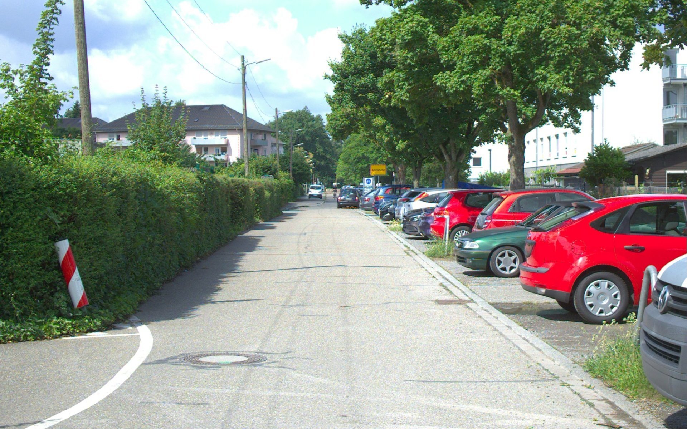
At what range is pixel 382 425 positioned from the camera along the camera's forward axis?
7994 mm

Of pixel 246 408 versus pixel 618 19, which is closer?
pixel 246 408

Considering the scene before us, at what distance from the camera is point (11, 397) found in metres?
8.99

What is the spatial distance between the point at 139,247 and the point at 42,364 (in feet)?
18.3

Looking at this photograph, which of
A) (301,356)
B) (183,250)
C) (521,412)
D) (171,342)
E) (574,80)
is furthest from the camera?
(574,80)

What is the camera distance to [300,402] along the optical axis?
883cm

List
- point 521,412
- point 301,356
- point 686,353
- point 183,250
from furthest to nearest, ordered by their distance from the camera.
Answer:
point 183,250
point 301,356
point 521,412
point 686,353

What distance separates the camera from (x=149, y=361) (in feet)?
35.7

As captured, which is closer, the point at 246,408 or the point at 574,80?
the point at 246,408

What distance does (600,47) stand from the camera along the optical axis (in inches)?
920

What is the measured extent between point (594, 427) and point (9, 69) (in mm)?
9583

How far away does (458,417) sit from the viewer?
829cm

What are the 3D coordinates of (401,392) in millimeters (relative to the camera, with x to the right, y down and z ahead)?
(455, 1368, 9236)

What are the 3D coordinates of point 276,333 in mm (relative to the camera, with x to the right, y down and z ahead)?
(-693, 1303, 13026)

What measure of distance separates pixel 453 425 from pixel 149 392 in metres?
2.51

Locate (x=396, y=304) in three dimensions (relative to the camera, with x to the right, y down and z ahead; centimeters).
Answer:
(74, 126, 1642)

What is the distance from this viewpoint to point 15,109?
13.3 meters

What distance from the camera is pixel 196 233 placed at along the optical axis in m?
22.9

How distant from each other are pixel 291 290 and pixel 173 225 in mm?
2449

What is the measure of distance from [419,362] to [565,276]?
3743 mm

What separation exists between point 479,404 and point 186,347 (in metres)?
3.98

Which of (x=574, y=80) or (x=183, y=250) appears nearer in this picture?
(x=183, y=250)

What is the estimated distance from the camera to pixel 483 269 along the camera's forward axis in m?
21.4
